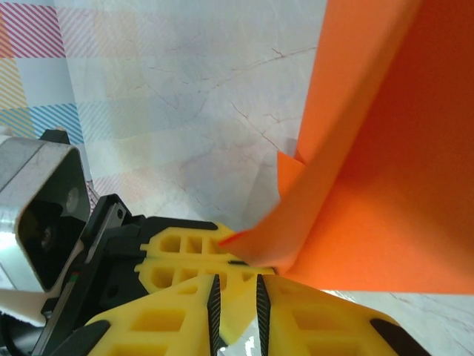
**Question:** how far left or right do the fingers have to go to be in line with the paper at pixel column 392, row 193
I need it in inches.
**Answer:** 2.1 in to the right

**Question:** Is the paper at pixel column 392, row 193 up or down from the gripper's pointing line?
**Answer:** up

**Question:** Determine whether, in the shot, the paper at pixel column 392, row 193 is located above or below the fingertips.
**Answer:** above

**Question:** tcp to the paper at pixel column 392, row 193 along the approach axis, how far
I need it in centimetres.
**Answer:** 2.1 cm

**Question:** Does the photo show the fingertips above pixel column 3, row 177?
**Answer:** no

